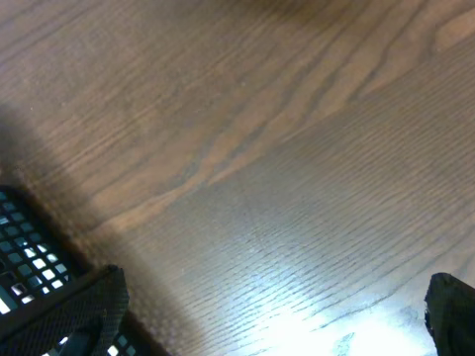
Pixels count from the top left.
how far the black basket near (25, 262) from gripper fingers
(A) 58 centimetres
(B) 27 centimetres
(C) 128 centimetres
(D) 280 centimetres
B
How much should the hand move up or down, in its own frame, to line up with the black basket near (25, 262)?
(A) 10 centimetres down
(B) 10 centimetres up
A
